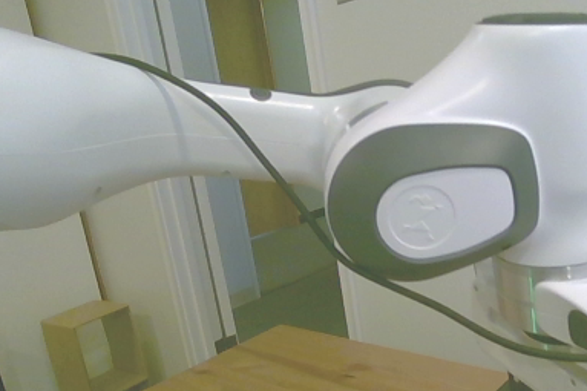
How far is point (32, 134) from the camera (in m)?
0.284
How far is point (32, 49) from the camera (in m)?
0.288
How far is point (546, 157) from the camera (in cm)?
30.4
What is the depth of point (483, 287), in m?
0.440
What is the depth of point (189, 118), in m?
0.378
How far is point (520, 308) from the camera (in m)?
0.356
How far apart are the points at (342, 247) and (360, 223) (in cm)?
2.4
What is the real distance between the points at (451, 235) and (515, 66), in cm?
8.7
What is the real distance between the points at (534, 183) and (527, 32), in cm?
7.2
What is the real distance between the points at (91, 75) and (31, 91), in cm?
4.1
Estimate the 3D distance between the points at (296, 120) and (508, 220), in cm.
16.9
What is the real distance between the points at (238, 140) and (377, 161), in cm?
14.1
